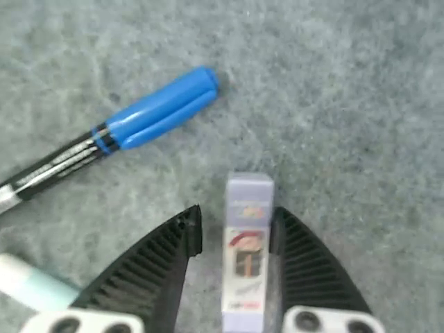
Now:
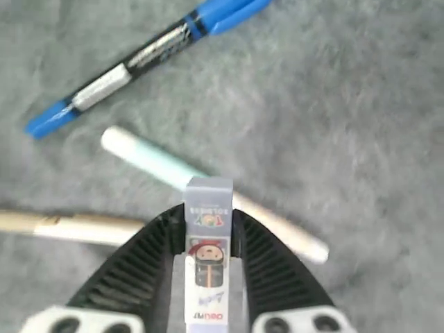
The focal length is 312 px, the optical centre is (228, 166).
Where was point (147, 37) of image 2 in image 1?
[48, 150]
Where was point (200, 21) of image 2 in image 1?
[108, 136]
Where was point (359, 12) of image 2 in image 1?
[293, 125]
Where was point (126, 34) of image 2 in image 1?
[24, 146]
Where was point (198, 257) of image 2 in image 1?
moved
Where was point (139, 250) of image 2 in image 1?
on the gripper
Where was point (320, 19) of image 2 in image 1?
[251, 132]
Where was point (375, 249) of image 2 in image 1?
out of view
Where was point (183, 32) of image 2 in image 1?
[87, 148]
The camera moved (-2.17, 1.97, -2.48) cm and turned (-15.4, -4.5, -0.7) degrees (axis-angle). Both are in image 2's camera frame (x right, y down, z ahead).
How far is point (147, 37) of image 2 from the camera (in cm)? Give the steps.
In image 1: (48, 150)
Lens distortion: small
Without the rotation = (48, 150) rotated by (15.4, 4.5, 0.7) degrees = (72, 63)
Shift in x = 72 − 147 = -75 px
Pixels from centre = 72 − 228 = -156 px
Depth = (focal length × move right − pixels from centre × move ahead) ÷ shift = (312 × (-2.17) − (-156) × (-2.48)) ÷ (-75) = (-677.04 − 386.88) ÷ (-75) = -1063.92 ÷ (-75) = 14.2 cm
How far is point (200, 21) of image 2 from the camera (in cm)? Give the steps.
In image 1: (108, 136)
Lens distortion: small
Without the rotation = (108, 136) rotated by (15.4, 4.5, 0.7) degrees = (130, 48)
Shift in x = 130 − 200 = -70 px
Pixels from centre = 130 − 228 = -98 px
Depth = (focal length × move right − pixels from centre × move ahead) ÷ shift = (312 × (-2.17) − (-98) × (-2.48)) ÷ (-70) = (-677.04 − 243.04) ÷ (-70) = -920.08 ÷ (-70) = 13.1 cm
